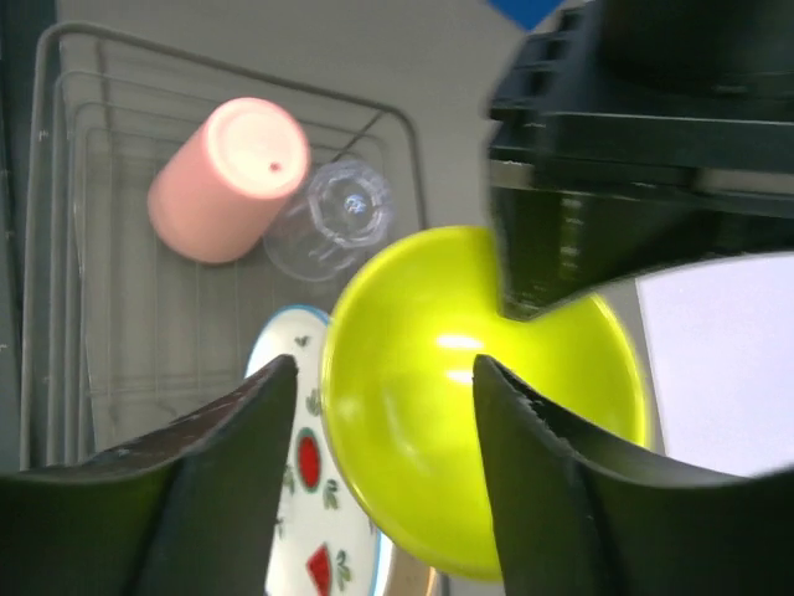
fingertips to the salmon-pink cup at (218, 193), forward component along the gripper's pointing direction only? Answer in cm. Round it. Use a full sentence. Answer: The approach-axis offset between the TCP and the salmon-pink cup at (218, 193) is 15 cm.
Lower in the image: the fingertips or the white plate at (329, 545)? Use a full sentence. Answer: The white plate at (329, 545) is lower in the image.
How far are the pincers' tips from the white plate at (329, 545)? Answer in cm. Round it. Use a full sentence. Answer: The straight-line distance between the gripper tips and the white plate at (329, 545) is 20 cm.
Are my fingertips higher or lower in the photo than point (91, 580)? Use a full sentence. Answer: The fingertips are higher in the photo.
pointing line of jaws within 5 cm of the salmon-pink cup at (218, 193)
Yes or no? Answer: No
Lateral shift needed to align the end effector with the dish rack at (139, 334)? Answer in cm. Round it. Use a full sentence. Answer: The left/right gap between the gripper fingers and the dish rack at (139, 334) measures 19 cm left.
